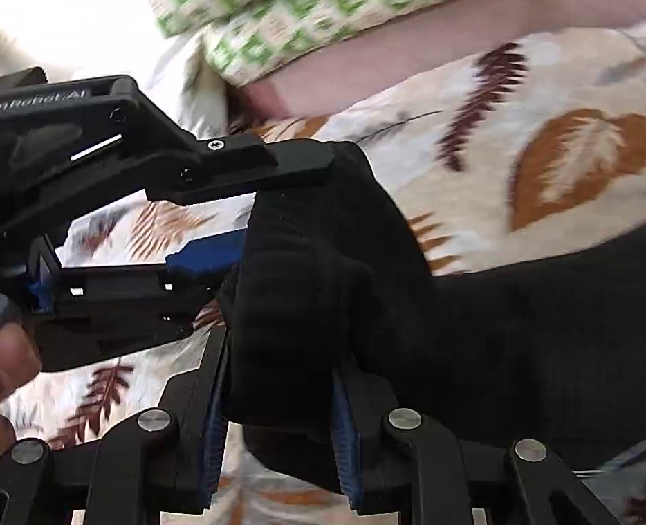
1. Find the depth of pixel (306, 55). Give it in inches. Just the number.
19.7
2. How far into the scene is pixel (445, 465), counting from the camera, in inches? Just the number.
2.7
3. Pixel (311, 415) is how far from the camera, in inches? Just the number.
4.0
4. Estimate the camera's range to pixel (189, 46). Give it in inches. Just the number.
22.7
